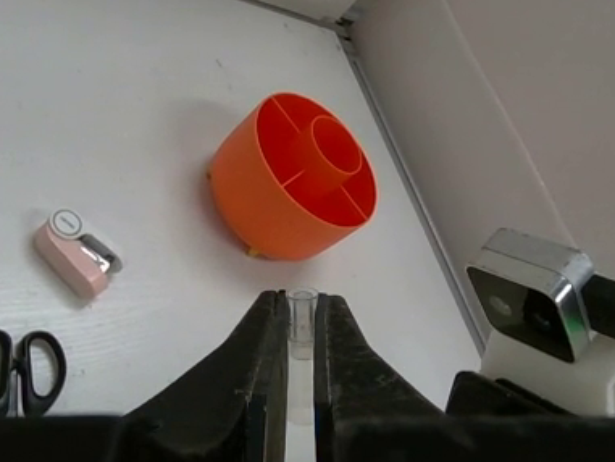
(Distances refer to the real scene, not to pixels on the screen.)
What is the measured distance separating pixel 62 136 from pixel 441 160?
55.0 cm

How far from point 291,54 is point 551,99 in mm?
342

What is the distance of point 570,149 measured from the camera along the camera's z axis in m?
0.78

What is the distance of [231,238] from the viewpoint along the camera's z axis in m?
0.60

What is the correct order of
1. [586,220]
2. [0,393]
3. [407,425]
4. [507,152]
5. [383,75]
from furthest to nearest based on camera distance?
[383,75] > [507,152] > [586,220] > [0,393] > [407,425]

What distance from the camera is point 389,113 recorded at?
3.186 feet

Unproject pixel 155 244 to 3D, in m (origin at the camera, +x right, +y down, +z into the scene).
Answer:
(-0.128, 0.012, 0.542)

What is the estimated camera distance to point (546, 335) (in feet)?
0.75

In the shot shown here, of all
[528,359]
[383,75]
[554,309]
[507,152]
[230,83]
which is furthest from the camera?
[383,75]

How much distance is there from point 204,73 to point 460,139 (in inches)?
15.09

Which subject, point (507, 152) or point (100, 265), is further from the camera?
point (507, 152)

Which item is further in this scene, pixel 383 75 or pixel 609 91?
pixel 383 75

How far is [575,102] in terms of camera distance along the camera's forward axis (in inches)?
30.50

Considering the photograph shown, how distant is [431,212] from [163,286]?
1.645 ft

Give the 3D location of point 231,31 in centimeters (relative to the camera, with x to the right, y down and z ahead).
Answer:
(-9.1, -24.1, 77.1)

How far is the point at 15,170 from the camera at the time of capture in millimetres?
489

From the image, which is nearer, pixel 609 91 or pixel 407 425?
pixel 407 425

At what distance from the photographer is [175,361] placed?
1.646 ft

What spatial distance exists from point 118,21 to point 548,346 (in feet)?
1.84

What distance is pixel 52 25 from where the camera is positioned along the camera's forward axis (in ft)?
1.92

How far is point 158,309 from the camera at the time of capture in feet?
1.69

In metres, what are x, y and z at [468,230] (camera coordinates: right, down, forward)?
(0.228, -0.001, 0.883)

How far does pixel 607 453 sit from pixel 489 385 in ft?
0.71
